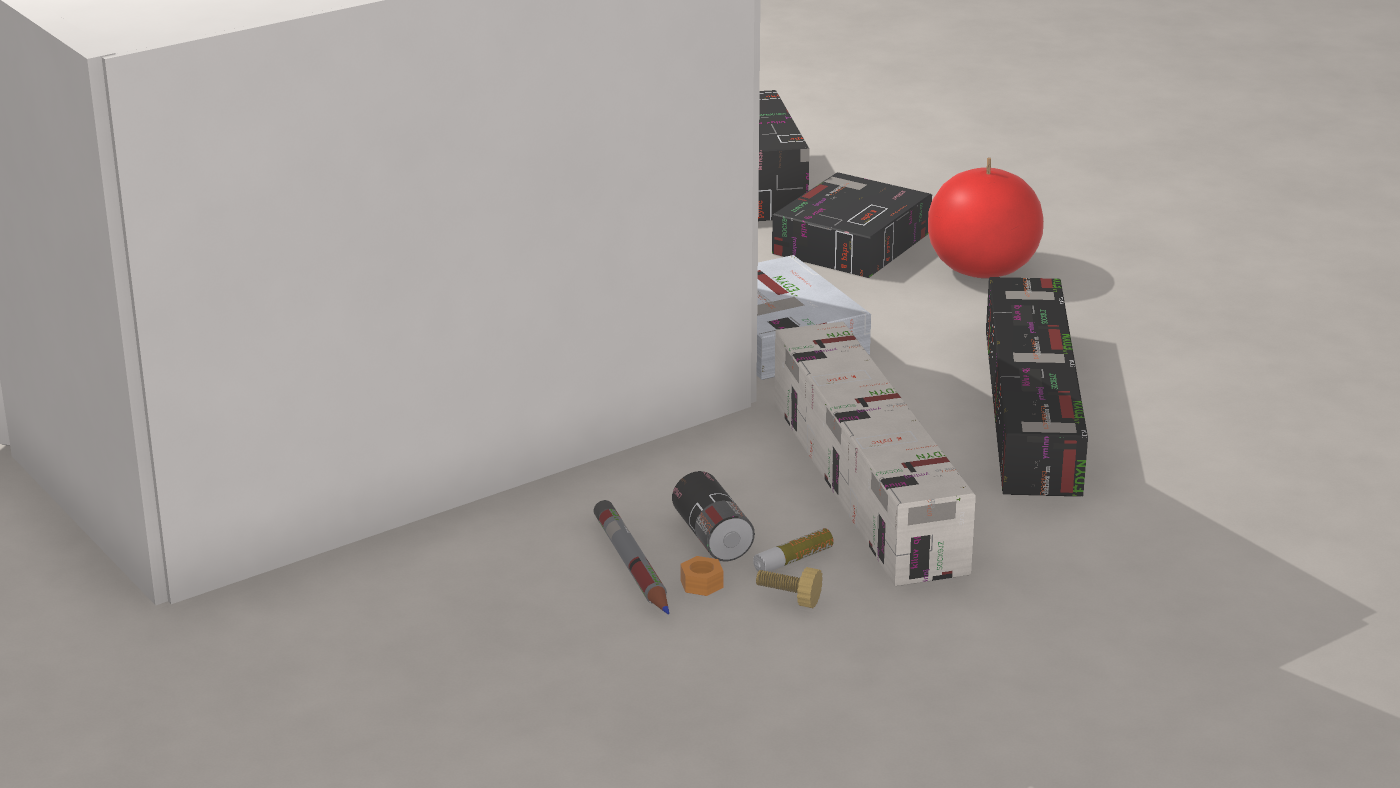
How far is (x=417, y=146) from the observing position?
1164mm

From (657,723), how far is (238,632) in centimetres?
21.6

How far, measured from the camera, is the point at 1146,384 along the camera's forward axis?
54.61 inches

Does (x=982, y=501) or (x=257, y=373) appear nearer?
(x=257, y=373)

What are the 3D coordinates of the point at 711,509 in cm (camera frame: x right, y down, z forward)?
(0.6, 5.8, 121.2)

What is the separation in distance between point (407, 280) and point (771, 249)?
41.5 centimetres

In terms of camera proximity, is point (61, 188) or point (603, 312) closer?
point (61, 188)

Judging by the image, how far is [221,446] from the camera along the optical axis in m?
1.163

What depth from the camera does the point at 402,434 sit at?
4.018 feet

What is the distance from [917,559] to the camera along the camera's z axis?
1.189 m

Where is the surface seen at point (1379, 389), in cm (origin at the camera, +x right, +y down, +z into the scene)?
(39.0, -0.3, 138.1)

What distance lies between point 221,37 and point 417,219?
0.479ft

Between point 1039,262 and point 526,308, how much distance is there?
42.9 cm

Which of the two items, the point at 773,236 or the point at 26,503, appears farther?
the point at 773,236

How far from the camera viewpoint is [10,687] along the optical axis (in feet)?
3.664

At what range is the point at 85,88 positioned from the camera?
3.482 ft

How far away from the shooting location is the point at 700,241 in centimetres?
129.4
